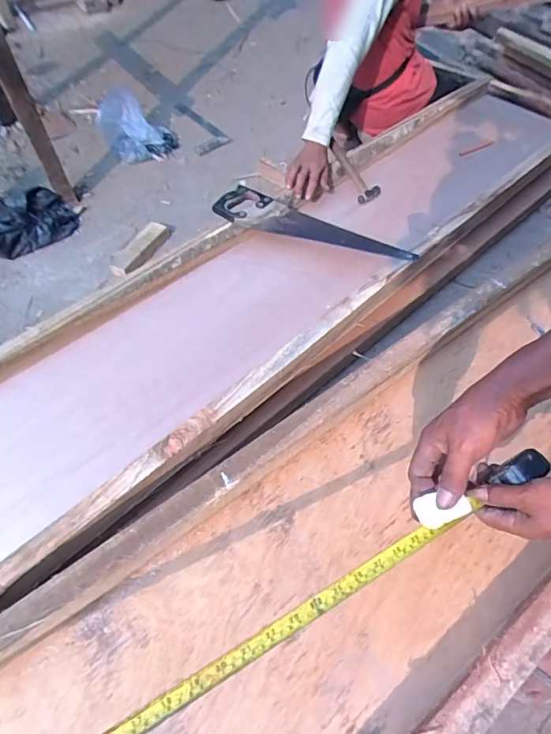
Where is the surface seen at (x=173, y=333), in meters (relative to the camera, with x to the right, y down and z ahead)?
(-0.219, -0.072, 0.969)

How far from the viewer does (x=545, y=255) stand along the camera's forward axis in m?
0.868

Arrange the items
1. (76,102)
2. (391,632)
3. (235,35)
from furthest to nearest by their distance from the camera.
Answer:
(235,35) > (76,102) > (391,632)

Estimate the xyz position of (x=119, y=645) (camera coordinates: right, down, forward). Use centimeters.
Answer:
(-18.6, 33.2, 53.9)

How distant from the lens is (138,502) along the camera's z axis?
2.542 ft

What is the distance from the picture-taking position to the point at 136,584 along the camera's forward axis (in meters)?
0.576

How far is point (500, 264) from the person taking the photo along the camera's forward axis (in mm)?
1355

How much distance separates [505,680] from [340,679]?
0.177 m

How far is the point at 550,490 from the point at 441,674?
0.880 feet

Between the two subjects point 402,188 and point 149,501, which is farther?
point 402,188

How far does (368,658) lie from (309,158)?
3.548 feet

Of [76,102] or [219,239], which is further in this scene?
[76,102]

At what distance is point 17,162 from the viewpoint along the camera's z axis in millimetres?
1598

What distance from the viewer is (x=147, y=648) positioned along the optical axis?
21.14 inches

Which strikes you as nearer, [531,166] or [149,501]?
[149,501]

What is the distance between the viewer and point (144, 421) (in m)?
0.880

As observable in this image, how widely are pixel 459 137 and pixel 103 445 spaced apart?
1.313m

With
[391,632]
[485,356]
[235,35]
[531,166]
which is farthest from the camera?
[235,35]

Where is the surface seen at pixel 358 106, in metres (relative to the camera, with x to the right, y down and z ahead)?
(0.262, -0.819, 1.424)

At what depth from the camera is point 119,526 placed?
0.794m

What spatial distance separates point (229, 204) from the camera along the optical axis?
1.104 meters

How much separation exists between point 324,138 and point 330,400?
2.749 feet

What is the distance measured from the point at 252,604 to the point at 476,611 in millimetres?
281
